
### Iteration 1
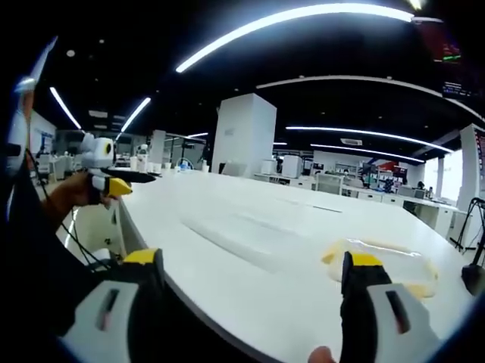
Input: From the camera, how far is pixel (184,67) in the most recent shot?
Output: 7.2 ft
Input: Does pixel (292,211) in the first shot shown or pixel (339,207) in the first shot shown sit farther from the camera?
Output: pixel (339,207) in the first shot shown

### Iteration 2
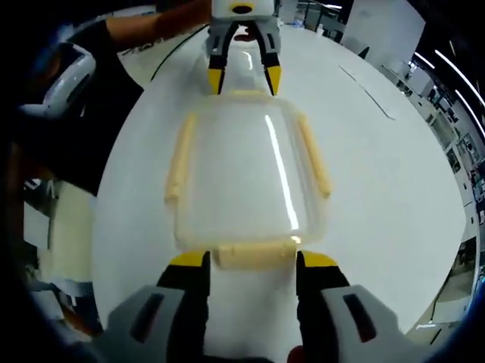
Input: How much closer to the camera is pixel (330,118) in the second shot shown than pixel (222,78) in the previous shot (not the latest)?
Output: 8.9 ft
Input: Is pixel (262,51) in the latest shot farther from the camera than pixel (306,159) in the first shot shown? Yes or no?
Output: no

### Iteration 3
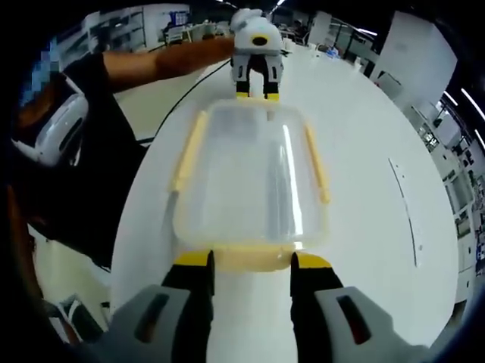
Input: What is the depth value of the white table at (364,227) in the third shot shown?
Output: 0.7 ft
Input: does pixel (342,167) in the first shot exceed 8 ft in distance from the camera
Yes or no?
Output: yes
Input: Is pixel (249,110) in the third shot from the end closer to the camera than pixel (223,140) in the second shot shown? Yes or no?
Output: no
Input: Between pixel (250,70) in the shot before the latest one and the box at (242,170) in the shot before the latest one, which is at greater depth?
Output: pixel (250,70) in the shot before the latest one
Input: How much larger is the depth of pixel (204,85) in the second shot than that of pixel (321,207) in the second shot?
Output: 0.3 ft
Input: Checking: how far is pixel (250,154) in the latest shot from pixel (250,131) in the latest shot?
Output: 0.2 ft
